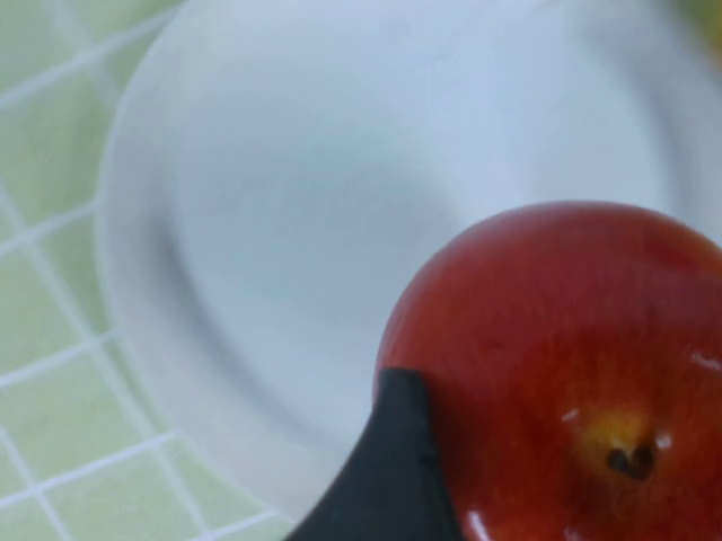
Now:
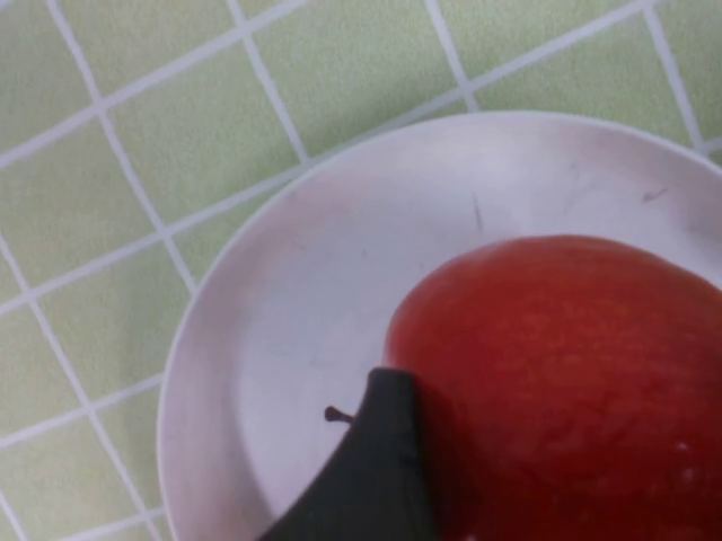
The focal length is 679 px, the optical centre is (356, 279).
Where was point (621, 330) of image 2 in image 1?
moved
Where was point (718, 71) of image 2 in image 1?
out of view
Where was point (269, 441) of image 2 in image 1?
[211, 259]
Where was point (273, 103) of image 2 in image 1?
out of view
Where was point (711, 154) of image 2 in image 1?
out of view
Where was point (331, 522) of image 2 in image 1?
on the gripper
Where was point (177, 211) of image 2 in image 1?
[108, 24]
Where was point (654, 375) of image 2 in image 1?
moved
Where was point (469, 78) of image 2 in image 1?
out of view
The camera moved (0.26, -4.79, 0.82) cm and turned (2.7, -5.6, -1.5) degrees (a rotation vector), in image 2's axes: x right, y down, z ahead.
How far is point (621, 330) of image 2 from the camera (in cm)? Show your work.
Match in image 1: it moved, so can't triangulate
Estimated depth ≈ 9.1 cm
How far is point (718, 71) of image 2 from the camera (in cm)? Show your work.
Match in image 1: out of view, so can't triangulate
Estimated depth ≈ 17.5 cm
